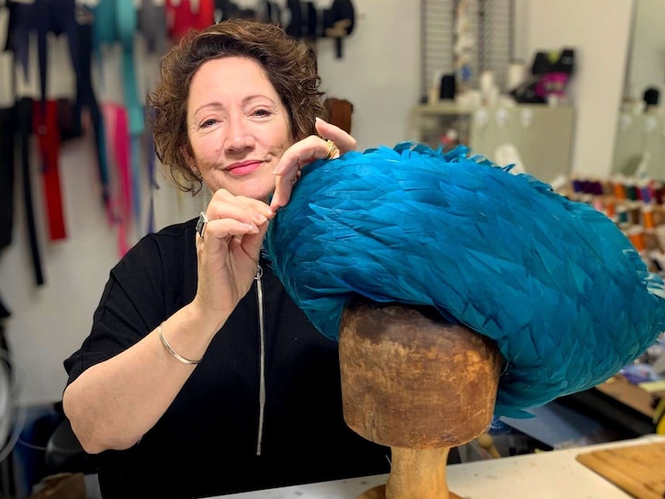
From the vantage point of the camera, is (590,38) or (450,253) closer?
(450,253)

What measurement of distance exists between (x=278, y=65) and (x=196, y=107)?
79 mm

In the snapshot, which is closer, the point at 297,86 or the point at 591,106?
the point at 297,86

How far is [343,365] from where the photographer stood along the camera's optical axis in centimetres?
45

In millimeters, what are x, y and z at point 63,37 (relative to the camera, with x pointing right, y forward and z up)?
(-584, 1261, 461)

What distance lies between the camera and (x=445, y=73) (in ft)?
4.88

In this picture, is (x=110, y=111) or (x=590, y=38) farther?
(x=590, y=38)

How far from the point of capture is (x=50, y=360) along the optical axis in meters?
0.69

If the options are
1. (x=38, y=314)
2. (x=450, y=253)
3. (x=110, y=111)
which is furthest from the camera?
(x=110, y=111)

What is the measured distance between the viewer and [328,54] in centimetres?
93

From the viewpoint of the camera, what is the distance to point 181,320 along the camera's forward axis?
0.48 metres

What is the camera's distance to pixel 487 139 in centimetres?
149

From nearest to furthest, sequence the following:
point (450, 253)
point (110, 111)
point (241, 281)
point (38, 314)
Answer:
point (450, 253)
point (241, 281)
point (38, 314)
point (110, 111)

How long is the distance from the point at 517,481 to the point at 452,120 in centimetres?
102

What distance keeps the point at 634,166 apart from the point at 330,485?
109cm

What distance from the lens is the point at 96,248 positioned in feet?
2.80

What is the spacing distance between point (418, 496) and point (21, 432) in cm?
55

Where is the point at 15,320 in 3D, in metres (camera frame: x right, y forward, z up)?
(-0.58, 1.07, -0.13)

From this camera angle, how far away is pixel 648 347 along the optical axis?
1.59ft

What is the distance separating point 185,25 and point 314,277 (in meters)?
0.82

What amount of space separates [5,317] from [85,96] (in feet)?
1.69

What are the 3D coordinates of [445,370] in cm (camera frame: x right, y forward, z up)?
(8, 41, -9)

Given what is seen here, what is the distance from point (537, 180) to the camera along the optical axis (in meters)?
0.42
